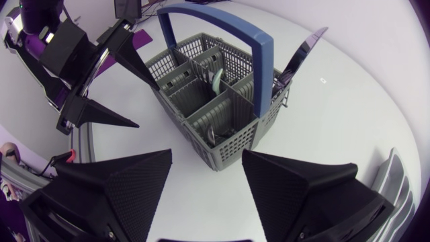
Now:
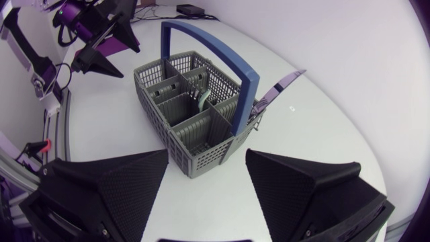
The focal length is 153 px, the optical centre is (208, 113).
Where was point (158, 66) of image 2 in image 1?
[167, 57]
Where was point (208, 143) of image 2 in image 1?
[235, 128]
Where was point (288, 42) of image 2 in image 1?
[304, 9]
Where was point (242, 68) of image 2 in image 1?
[248, 32]
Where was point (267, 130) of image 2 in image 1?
[297, 105]
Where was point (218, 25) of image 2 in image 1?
[230, 4]
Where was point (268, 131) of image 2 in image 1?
[298, 107]
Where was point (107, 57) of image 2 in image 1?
hidden
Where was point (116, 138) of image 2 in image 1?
[138, 137]
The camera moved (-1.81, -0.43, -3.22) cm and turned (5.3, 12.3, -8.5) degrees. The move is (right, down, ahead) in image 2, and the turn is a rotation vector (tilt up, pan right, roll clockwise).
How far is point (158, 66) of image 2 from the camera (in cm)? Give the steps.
In image 1: (167, 57)
Lens distortion: too large to triangulate
Depth ~ 31.0 cm
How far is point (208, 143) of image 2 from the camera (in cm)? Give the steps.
In image 1: (235, 128)
Lens distortion: small
With the camera's turn undone = (235, 128) rotated by (-5.3, -12.3, 8.5) degrees = (199, 144)
Disparity in x = 199 - 208 = -9 px, too small to triangulate
Depth ~ 29.5 cm
